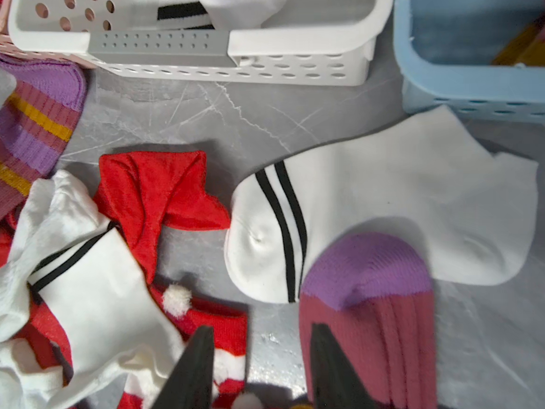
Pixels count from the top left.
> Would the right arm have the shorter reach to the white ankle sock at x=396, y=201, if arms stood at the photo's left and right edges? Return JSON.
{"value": "yes"}
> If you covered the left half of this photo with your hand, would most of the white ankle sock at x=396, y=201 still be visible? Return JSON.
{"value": "yes"}
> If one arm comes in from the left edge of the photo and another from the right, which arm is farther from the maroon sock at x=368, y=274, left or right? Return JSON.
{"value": "left"}
